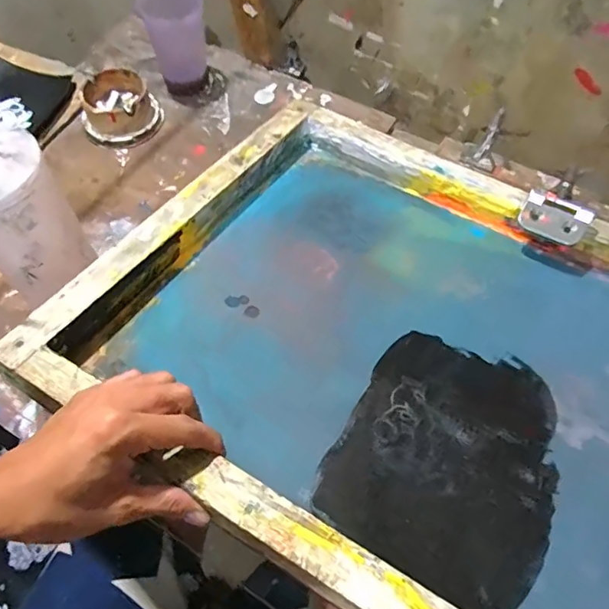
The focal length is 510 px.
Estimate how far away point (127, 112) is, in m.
0.643
